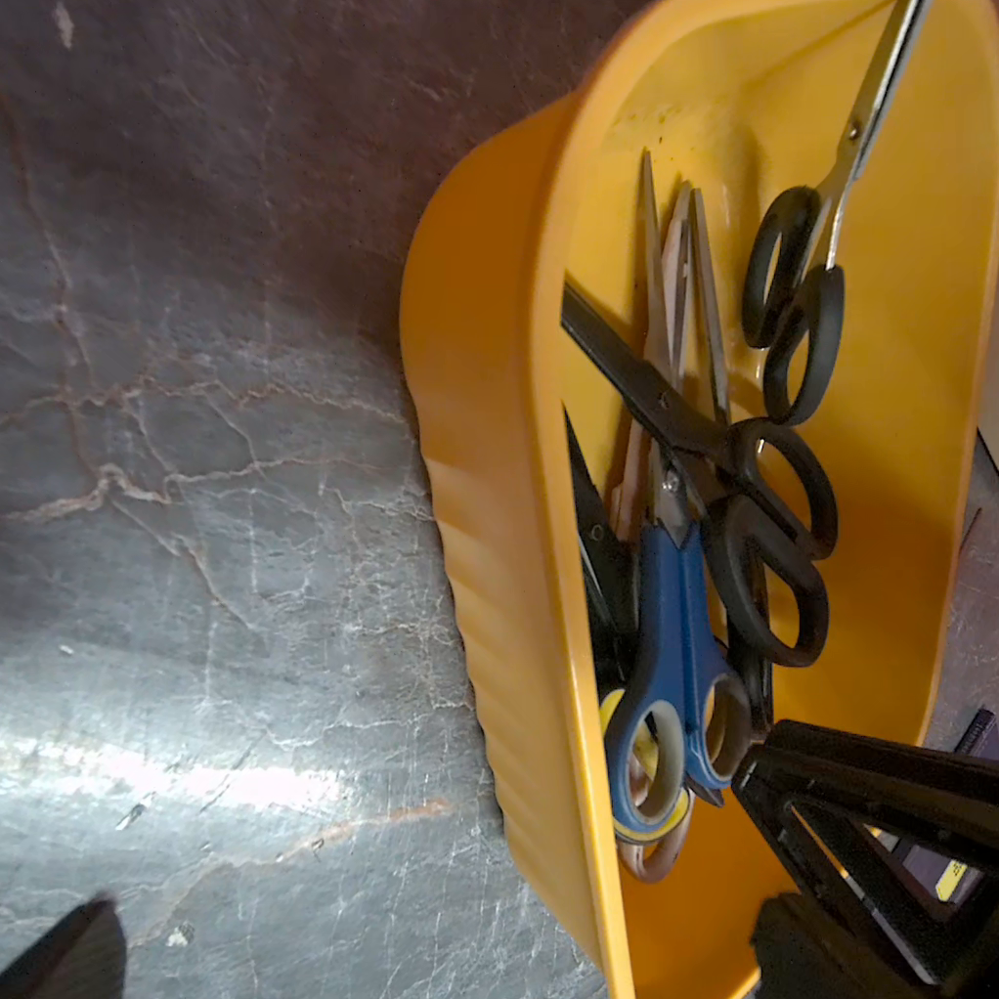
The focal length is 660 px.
[request] Sighting down the gripper, is the scissors seen at (705,464) within 40 millimetres of that line?
[reply] No.
[request] how far forward along the approach axis is the scissors seen at (705,464) relative to the finger tips
Give it in millimetres. Digits only.
[reply] 118
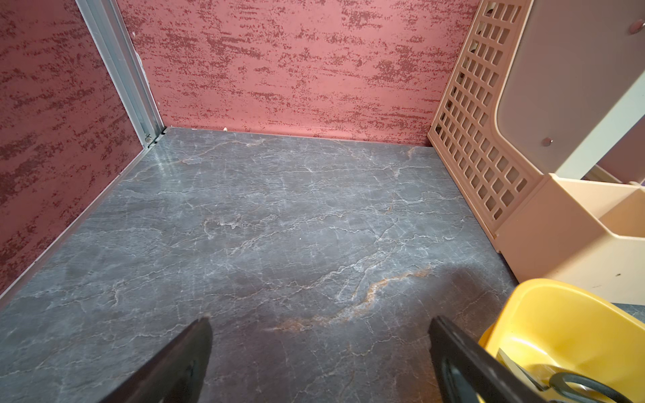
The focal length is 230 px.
[request] how far forward along the approach axis is the black scissor handle seen at (575,383) relative to the finger tips
Give it in millimetres. Digits only.
[reply] 27
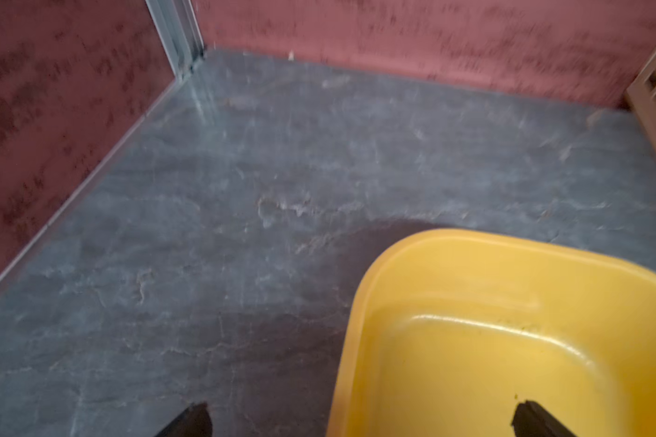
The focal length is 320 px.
[request] how far forward along the approach axis is the yellow storage box seen at (548,374) relative to the finger tips
Give it in millimetres. Digits only.
[reply] 68
